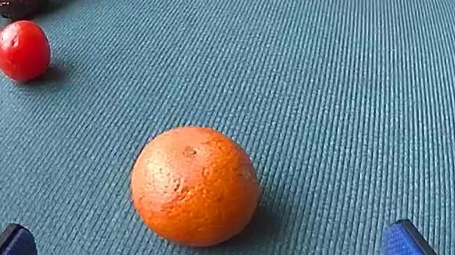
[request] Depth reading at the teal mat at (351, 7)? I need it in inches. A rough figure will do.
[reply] 9 in
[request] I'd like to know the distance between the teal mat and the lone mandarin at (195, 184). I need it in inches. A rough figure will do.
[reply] 7 in
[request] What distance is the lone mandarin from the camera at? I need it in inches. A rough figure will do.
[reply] 5 in
